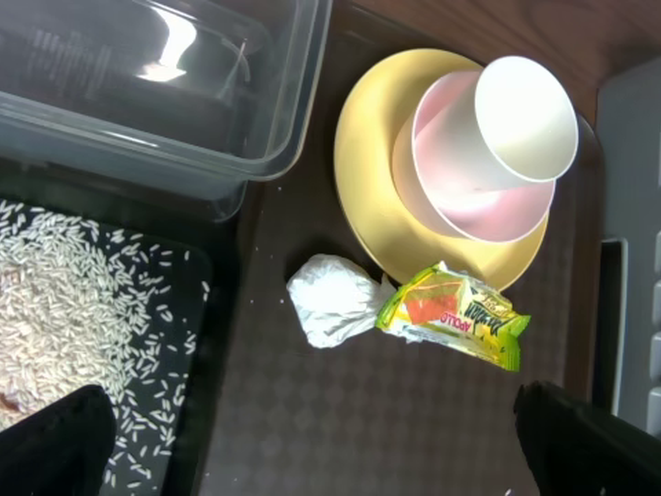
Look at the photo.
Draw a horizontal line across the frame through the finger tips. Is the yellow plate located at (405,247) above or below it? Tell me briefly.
The yellow plate located at (405,247) appears above the finger tips in the frame.
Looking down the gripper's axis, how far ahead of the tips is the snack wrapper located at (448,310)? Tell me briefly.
Approx. 17.2 centimetres.
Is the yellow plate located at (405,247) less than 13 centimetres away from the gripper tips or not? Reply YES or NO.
NO
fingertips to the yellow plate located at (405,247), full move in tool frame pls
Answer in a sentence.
Go 6.6 centimetres to the right, 6.6 centimetres down and 21.4 centimetres forward.
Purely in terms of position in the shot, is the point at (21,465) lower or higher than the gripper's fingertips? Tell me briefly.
The point at (21,465) is lower in the shot.
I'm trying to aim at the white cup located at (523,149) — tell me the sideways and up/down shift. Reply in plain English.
12.9 centimetres to the right and 0.8 centimetres up in the tool frame.
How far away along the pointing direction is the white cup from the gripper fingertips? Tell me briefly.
Roughly 19.9 centimetres.
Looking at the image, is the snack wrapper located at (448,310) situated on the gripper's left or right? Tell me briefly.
Easy: right.
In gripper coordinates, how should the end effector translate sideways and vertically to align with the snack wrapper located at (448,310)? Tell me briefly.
Go 8.9 centimetres to the right and 9.1 centimetres down.
